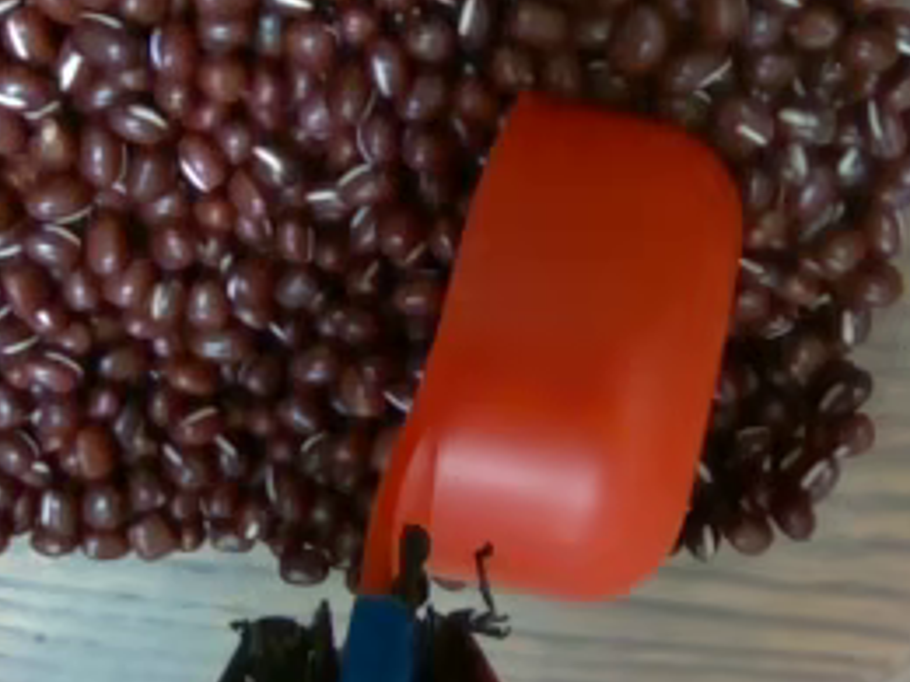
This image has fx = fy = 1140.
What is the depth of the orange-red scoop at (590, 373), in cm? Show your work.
Physical size ≈ 3.0 cm
Edges: (440, 334), (707, 405)
Size in pixels = √((707 − 440)² + (405 − 334)²) = 276 px
Distance from the camera = focal length × physical size ÷ size in pixels = 1140 × 3.0 ÷ 276 = 12.4 cm
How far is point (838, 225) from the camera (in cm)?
14.3
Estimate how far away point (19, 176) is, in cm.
13.7
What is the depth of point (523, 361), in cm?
11.6
